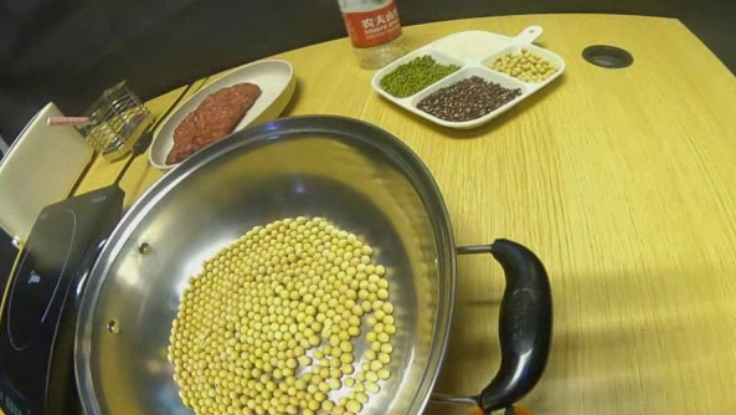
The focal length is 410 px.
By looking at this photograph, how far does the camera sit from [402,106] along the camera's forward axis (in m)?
0.350

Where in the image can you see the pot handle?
(521, 323)

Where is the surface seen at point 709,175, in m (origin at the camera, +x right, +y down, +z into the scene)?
(0.236, -0.035, 0.205)

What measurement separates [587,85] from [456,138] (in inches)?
5.63

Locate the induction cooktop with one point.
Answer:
(41, 317)

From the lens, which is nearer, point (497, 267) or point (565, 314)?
point (565, 314)

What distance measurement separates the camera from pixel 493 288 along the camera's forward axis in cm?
21.5

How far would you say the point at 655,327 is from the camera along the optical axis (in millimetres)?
159

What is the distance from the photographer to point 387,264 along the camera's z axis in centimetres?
23.0

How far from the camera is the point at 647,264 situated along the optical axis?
0.607 feet

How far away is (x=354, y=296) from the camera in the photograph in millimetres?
230

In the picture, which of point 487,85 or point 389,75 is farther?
point 389,75

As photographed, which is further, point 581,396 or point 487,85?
point 487,85

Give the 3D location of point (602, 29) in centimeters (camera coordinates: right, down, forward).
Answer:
(26.4, -26.5, 38.6)

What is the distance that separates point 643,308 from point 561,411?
0.079 m

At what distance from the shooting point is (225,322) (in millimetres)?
253

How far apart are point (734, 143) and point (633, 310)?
0.199m

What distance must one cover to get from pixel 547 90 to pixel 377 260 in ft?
0.786

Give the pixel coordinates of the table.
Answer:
(686, 230)

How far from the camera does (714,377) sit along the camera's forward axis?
0.125 metres

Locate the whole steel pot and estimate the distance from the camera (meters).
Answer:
(264, 317), 0.244 meters
